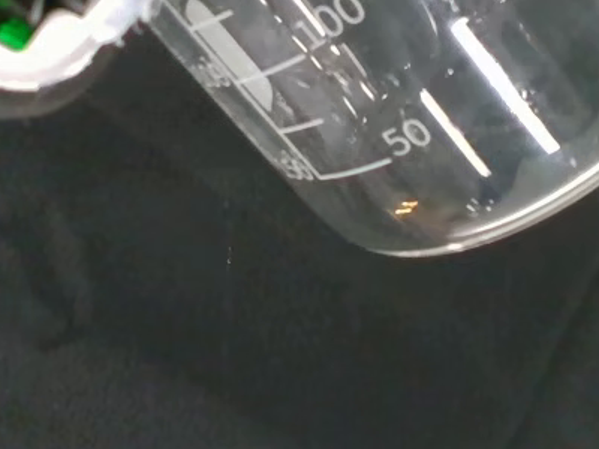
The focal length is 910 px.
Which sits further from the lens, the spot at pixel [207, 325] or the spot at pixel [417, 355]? the spot at pixel [417, 355]
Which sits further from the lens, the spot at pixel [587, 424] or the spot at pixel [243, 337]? the spot at pixel [587, 424]
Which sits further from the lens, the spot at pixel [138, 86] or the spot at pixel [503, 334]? the spot at pixel [503, 334]
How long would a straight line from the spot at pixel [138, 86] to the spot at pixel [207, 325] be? 88 mm
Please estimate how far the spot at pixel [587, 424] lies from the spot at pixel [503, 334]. 70 mm
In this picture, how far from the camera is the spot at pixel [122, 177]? 294 mm
